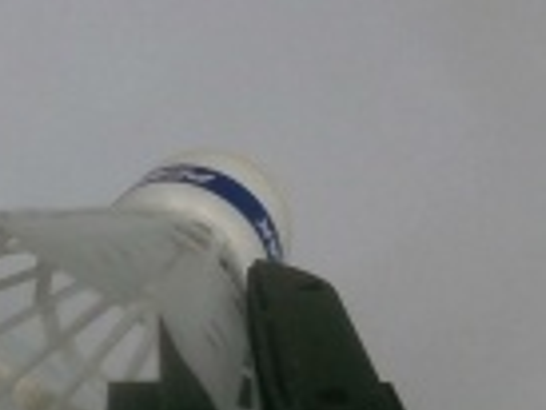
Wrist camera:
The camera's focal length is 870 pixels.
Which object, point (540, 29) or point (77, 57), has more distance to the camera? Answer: Point (540, 29).
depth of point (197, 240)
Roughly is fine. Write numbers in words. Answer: Five inches.
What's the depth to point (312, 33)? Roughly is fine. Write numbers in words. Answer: Eighteen inches.
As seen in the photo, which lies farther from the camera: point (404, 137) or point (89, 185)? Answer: Point (404, 137).
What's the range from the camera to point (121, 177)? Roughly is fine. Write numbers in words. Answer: Sixteen inches.
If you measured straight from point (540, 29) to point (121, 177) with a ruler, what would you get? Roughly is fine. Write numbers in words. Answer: Ten inches.
